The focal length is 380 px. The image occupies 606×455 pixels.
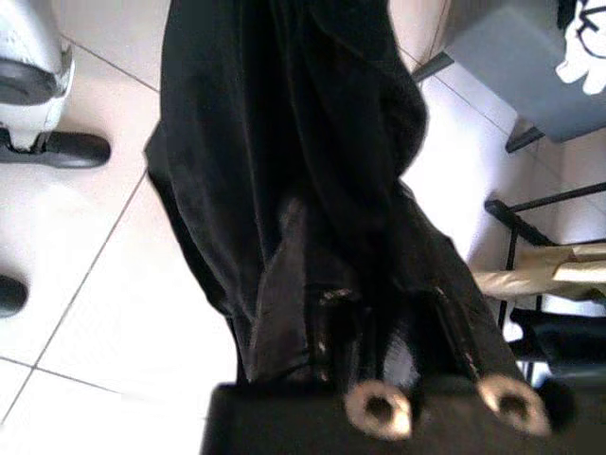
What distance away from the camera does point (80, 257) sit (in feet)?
2.200

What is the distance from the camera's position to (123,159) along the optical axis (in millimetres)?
731

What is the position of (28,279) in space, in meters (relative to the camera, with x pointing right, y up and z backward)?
(-0.456, -0.099, -0.632)

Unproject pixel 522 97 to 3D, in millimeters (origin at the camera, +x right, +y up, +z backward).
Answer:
(563, 311, -931)

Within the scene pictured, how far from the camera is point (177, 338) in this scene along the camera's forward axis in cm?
70.6

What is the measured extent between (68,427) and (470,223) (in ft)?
3.400

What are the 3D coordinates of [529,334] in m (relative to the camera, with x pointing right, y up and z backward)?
(0.534, -0.261, -0.852)

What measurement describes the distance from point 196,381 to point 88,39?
0.703m

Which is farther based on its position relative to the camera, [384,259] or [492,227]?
[492,227]

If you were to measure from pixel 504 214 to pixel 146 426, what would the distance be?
1043mm

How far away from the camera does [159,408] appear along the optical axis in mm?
670

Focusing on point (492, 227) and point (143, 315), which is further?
point (492, 227)

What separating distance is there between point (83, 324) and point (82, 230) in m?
0.166

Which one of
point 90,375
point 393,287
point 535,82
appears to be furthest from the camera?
point 535,82

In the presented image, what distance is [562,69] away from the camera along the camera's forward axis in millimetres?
852

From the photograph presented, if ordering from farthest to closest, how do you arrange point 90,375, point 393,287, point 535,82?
1. point 535,82
2. point 90,375
3. point 393,287

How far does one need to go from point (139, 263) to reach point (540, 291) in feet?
2.896

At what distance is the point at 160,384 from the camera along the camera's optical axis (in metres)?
0.679

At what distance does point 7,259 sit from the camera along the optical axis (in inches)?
24.59

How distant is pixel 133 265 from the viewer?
701 millimetres

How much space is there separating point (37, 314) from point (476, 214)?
1078mm

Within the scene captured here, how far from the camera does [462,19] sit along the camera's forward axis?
0.886m

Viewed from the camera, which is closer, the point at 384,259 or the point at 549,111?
the point at 384,259
